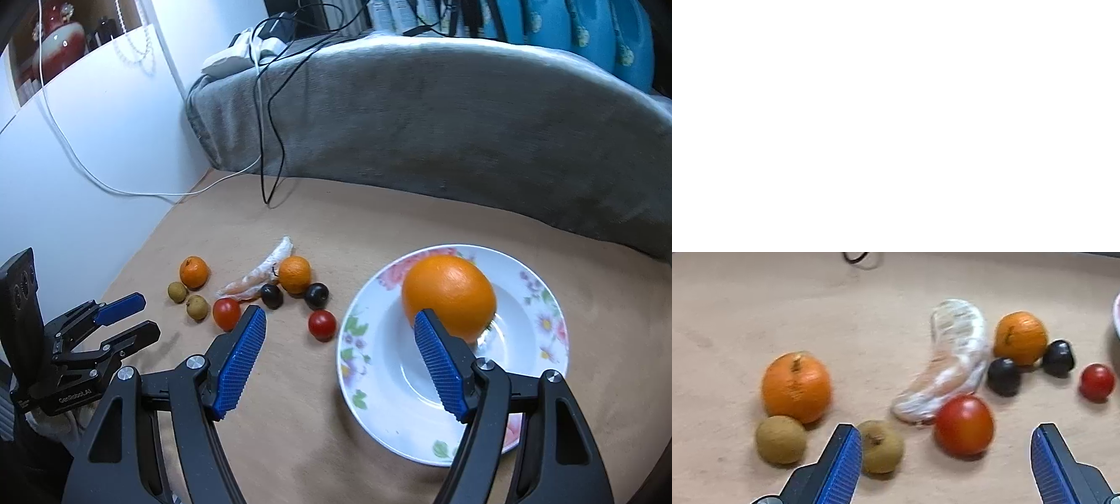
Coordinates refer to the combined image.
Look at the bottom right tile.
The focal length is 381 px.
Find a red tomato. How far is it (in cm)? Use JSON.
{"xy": [964, 424], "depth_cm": 19.2}
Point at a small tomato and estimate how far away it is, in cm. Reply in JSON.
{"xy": [1097, 381], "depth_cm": 23.7}
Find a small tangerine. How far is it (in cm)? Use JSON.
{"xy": [797, 387], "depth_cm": 18.9}
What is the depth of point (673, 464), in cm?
15.9
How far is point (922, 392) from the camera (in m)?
0.21
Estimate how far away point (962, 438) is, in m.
0.19
